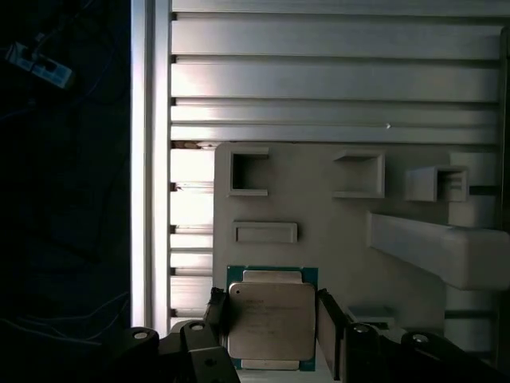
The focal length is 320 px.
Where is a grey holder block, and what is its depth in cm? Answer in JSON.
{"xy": [363, 165], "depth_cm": 28.4}
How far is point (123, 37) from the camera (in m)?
1.10
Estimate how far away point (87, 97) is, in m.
1.10
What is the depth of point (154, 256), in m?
0.30
